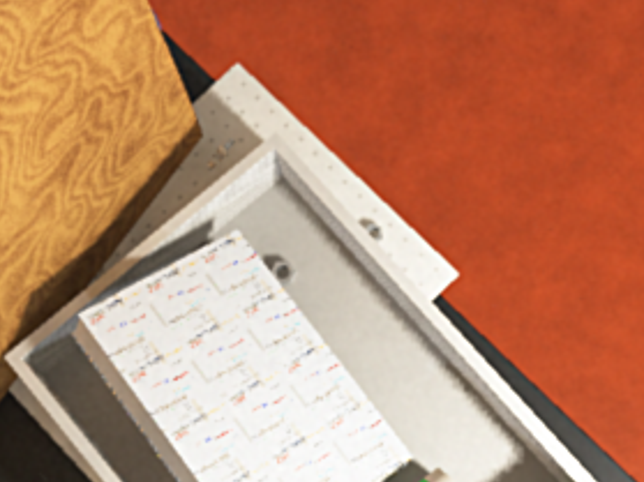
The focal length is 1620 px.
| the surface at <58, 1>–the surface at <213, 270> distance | 1 foot |
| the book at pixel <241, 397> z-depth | 4 feet |
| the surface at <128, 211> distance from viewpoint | 5 feet |
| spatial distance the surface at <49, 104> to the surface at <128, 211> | 1 foot |
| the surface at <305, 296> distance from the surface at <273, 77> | 3 feet |
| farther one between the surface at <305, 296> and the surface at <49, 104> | The surface at <305, 296> |
